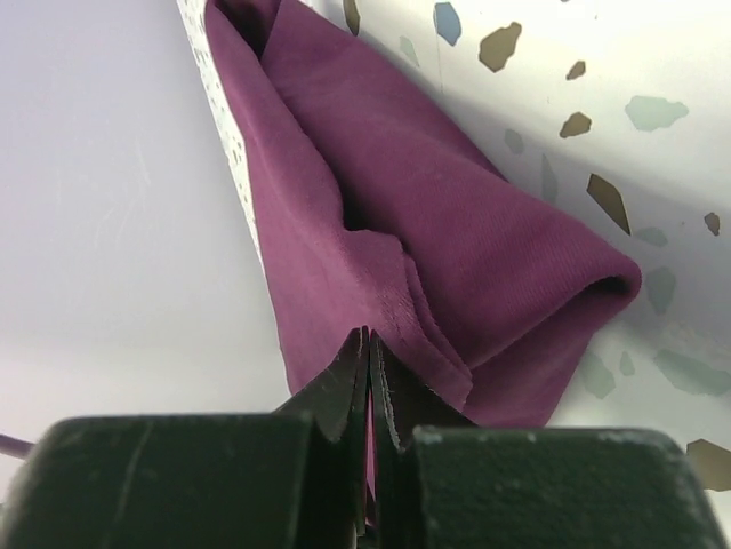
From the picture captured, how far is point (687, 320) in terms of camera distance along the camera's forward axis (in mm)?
112

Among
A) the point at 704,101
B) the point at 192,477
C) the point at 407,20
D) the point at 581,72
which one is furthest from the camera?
the point at 407,20

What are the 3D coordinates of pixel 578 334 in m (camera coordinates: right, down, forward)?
(0.058, 0.015, 0.126)

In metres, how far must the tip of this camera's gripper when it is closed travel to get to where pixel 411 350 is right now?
0.038

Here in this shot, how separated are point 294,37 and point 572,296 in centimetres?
16.2

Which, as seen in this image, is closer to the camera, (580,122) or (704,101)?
(704,101)

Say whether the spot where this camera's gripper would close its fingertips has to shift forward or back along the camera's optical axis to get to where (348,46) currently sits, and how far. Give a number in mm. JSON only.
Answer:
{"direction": "forward", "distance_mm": 40}

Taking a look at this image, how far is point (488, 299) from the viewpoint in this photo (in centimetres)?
11.9

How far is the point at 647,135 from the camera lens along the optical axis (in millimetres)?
104

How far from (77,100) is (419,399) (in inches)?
28.33

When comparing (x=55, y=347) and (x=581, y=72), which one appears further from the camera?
(x=55, y=347)

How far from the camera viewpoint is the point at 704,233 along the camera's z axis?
10.1 centimetres

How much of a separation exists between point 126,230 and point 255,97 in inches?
24.76

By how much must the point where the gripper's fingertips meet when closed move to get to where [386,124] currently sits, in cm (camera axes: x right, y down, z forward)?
(0.6, -7.2, 0.6)

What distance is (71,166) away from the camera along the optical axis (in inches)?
24.87

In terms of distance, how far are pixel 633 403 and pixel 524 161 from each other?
8.2 cm

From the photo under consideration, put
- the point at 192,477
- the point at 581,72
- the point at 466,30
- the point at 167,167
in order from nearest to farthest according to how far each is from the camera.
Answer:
the point at 192,477
the point at 581,72
the point at 466,30
the point at 167,167

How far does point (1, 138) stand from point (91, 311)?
0.897ft

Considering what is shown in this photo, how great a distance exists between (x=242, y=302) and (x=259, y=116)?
27.84 inches

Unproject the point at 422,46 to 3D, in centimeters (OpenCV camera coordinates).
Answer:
(1.8, -8.7, 16.6)

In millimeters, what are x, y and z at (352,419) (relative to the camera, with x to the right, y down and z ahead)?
(-4, 23, 75)

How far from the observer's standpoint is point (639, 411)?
0.450 ft

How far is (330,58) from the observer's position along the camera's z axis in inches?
7.45

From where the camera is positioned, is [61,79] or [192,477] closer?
[192,477]

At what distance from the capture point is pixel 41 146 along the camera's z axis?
0.608 meters

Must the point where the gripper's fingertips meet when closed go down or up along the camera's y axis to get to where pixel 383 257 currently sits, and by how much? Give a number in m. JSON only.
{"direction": "up", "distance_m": 0.024}

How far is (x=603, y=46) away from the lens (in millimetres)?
105
